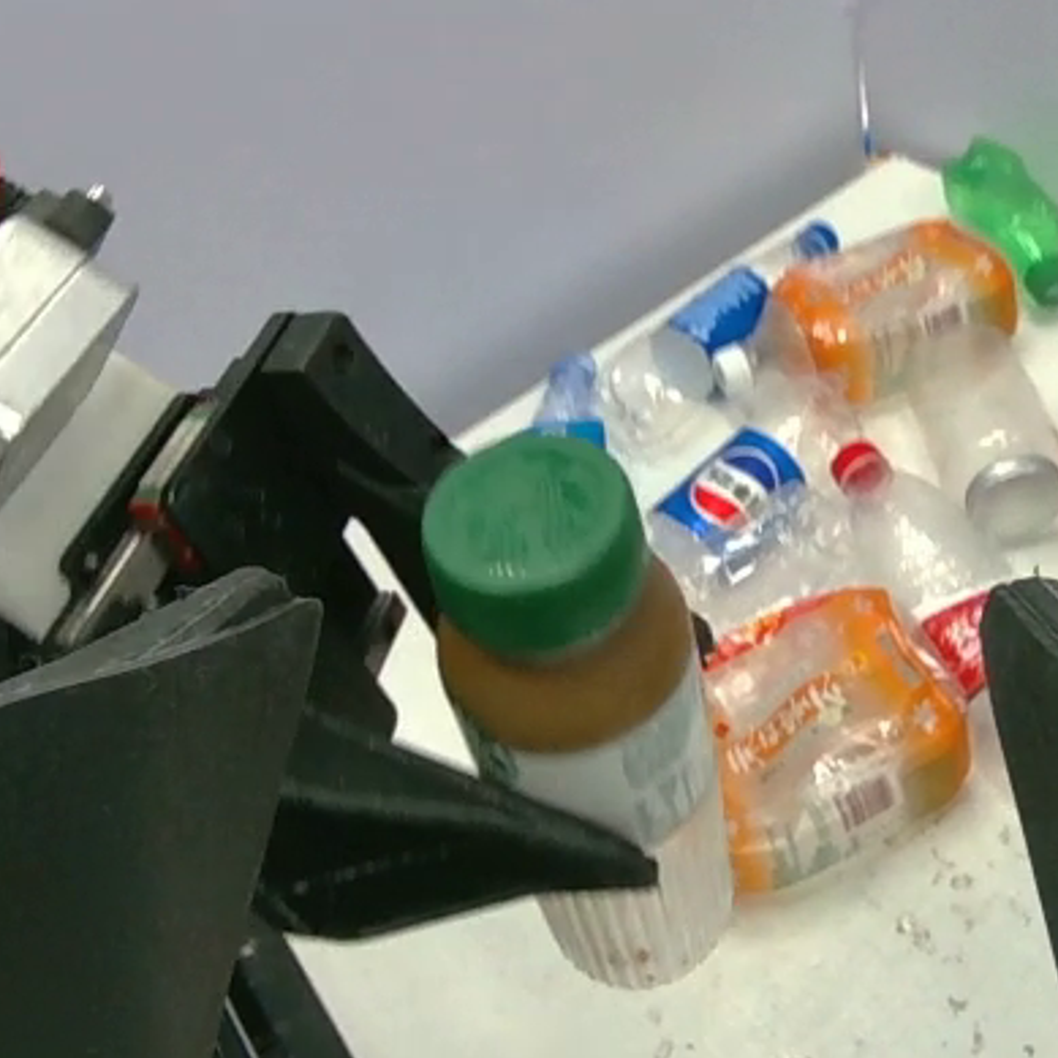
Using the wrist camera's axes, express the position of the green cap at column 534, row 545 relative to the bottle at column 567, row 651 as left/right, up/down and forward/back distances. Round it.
left by 1 cm; up by 2 cm; back by 0 cm
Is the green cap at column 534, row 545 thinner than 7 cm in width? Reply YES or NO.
YES
